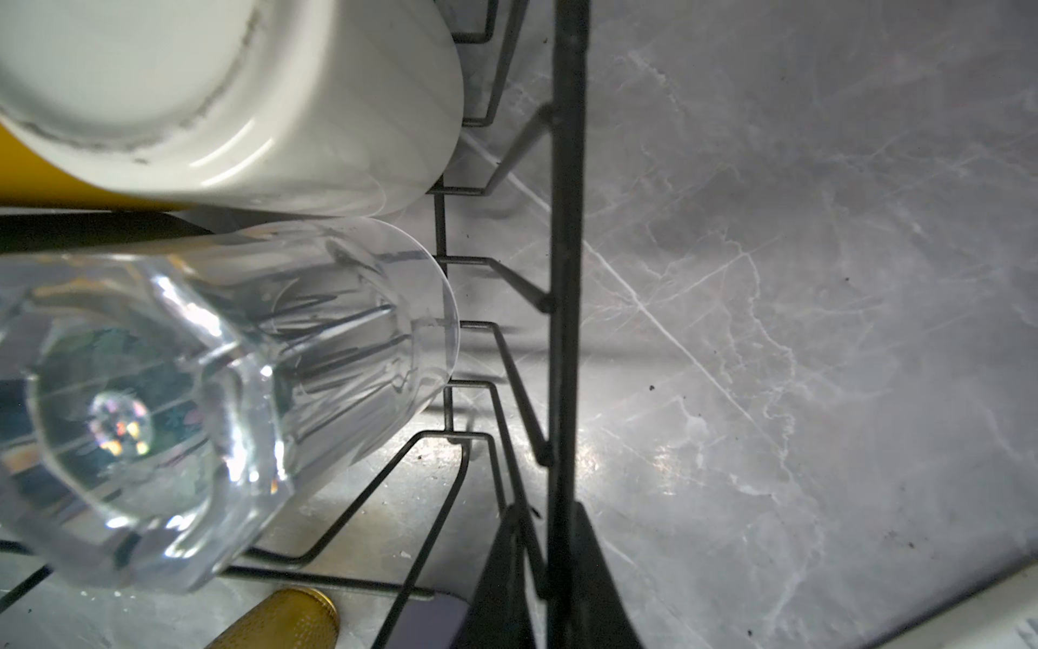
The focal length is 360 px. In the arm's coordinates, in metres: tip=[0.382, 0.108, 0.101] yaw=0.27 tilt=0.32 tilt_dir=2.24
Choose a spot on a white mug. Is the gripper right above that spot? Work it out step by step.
White mug: at (261, 104)
Going straight down, the gripper lands at: (539, 520)
Gap right in the picture ≈ -0.046 m
Gap up in the picture ≈ 0.088 m
Picture right, in the arm's axes = (cos(yaw), sin(yaw)) = (cos(0.27), sin(0.27)) = (0.964, 0.267)
Picture up, in the arm's axes = (-sin(yaw), cos(yaw)) = (-0.267, 0.964)
Move = gap right × picture right + gap up × picture up = -0.046 × (0.964, 0.267) + 0.088 × (-0.267, 0.964) = (-0.068, 0.073) m
New position = tip + move = (0.382, 0.108) + (-0.068, 0.073) = (0.314, 0.181) m
Length of the move = √((-0.068)² + 0.073²) = 0.100 m
Lined up (within 0.02 m)? 0.100 ≥ 0.02, so no
